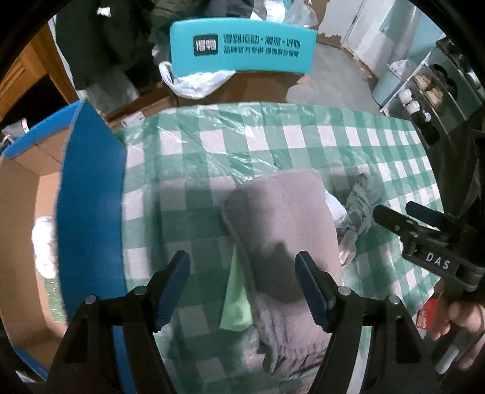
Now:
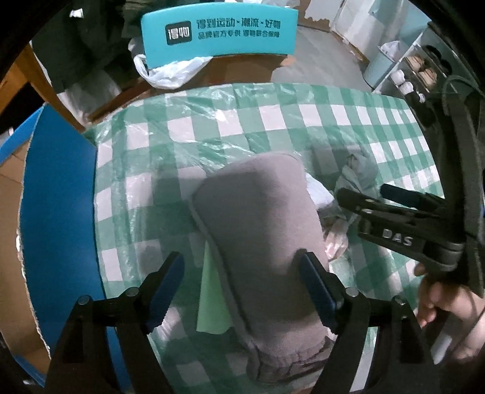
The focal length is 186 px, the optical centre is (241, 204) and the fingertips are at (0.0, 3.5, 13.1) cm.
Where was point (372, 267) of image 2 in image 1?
[375, 274]
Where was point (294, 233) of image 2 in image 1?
[313, 241]
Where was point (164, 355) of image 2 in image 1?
[185, 351]
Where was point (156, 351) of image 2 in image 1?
[176, 347]
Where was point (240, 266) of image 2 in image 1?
[265, 268]
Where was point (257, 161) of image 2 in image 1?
[284, 176]
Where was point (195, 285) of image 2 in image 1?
[222, 285]
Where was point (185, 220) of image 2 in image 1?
[215, 225]
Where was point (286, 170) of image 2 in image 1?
[309, 186]
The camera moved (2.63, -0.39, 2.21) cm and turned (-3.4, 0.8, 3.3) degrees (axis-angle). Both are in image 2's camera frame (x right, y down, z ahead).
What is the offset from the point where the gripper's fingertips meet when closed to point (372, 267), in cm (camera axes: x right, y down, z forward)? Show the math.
Same point in image 1: (375, 274)
Lens distortion: too large to triangulate
Estimated depth: about 19.6 cm
Right of the camera: about 17.8 cm
Down from the camera: about 8.6 cm
Offset = (right, down, depth) - fingertips = (17.8, 8.6, 19.6) - (0.0, 3.5, 13.1) = (17.8, 5.1, 6.5) cm
Between the fingers? no
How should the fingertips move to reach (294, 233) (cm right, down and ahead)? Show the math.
Same point in image 1: (313, 241)
Lens distortion: too large to triangulate
Estimated depth: about 12.2 cm
Right of the camera: about 3.6 cm
Down from the camera: about 2.0 cm
Offset = (right, down, depth) - fingertips = (3.6, 2.0, 12.2) - (0.0, 3.5, 13.1) = (3.6, -1.5, -0.9) cm
Between the fingers? maybe
